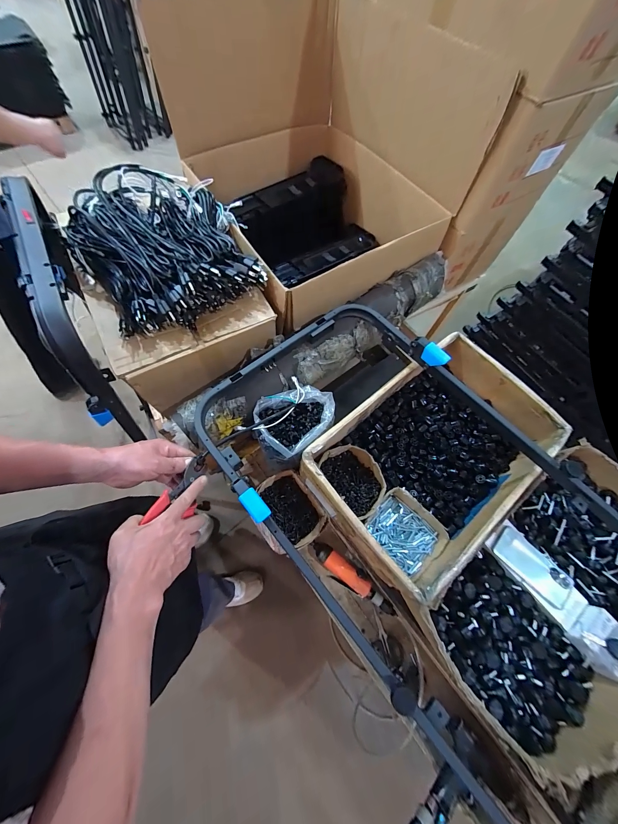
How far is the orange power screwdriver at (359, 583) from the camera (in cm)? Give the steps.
Opposite edges: (313, 544), (393, 616)
Actual size parallel to the image plane ≈ 25.3 cm
Size in pixels = sqrt((393 - 313)^2 + (616 - 544)^2) = 108 px
Focal length ≈ 280 px
Depth = focal length * actual size / size in pixels = 280 * 25.3 / 108 = 65.6 cm
